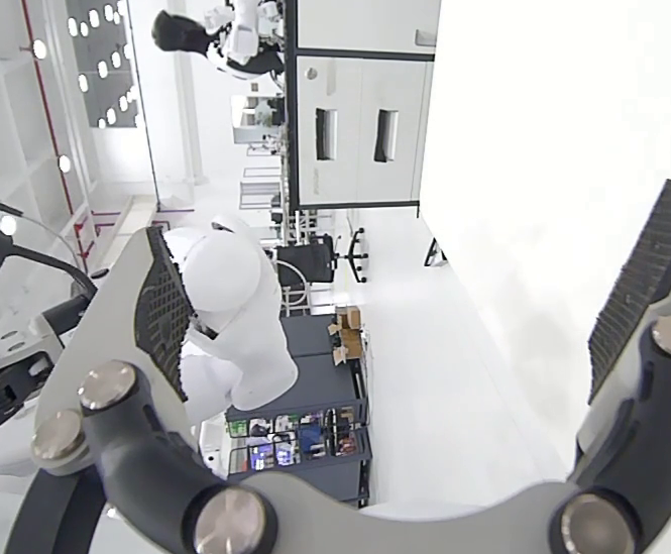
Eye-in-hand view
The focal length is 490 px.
Operator: When you look at this photo, can you tell me which of the two, the point at column 110, row 77 or the point at column 555, row 314, is positioned farther away from the camera that took it?
Options: the point at column 110, row 77 | the point at column 555, row 314
Robot: the point at column 110, row 77
Operator: So how far away from us is the point at column 144, row 181 in this picture?
Options: 17.2 m | 27.2 m | 10.8 m | 6.8 m
Robot: 6.8 m
Operator: How far back from the lens is the point at column 241, row 106?
Options: 12.7 m | 6.3 m
Robot: 6.3 m
Operator: is the camera less than 8 m away from the point at column 319, row 373
Options: No | Yes
Robot: Yes
